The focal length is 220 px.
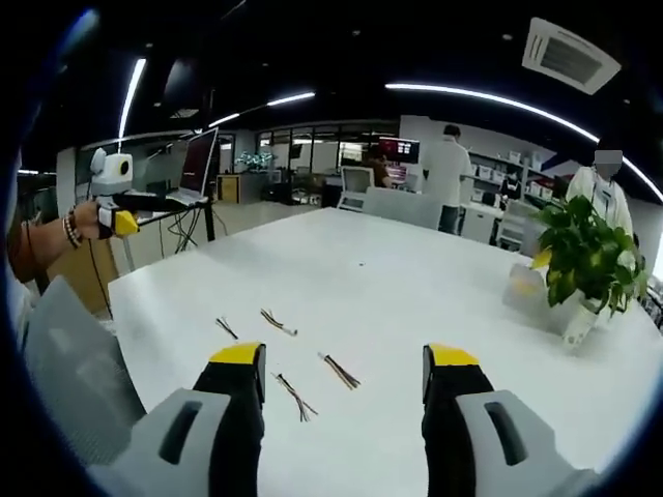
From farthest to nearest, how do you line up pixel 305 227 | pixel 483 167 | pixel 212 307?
1. pixel 483 167
2. pixel 305 227
3. pixel 212 307

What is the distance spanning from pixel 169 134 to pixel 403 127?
6.29 meters

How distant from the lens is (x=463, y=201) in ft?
8.04

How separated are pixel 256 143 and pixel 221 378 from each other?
6.63 meters

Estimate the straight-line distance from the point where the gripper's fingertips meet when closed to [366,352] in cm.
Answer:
21.9

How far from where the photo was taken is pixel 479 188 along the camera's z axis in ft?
13.89

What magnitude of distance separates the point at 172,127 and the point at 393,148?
5.69 meters

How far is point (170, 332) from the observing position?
0.28 metres

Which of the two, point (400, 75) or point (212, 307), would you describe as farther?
point (400, 75)

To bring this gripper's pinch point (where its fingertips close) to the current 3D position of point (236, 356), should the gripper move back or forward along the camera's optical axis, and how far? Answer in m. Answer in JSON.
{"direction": "back", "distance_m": 0.039}

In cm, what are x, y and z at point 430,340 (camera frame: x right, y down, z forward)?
(16.1, 15.7, 34.5)

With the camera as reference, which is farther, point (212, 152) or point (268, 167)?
point (268, 167)

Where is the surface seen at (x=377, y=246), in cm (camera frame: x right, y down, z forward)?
(13.0, -1.8, 75.0)

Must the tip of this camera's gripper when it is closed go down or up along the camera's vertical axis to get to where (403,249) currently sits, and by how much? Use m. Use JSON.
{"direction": "up", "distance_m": 0.066}

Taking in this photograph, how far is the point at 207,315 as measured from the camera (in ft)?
1.15

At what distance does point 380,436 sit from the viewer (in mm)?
185

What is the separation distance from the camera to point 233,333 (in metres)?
0.32

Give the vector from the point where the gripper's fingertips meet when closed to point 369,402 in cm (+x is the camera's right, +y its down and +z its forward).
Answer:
(2.7, 13.8, 10.5)

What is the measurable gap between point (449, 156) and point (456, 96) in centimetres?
297.4

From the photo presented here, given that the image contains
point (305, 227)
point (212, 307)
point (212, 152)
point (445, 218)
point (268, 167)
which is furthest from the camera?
point (268, 167)

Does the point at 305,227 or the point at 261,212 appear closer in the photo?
the point at 305,227

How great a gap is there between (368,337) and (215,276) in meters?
0.38

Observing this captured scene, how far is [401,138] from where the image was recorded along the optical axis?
4.94 m

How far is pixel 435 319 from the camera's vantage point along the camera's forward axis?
0.40 meters

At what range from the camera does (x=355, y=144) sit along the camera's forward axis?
16.386ft

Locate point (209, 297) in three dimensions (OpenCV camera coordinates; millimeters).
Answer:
(-277, 97, 401)

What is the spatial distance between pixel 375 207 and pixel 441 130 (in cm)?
485.8
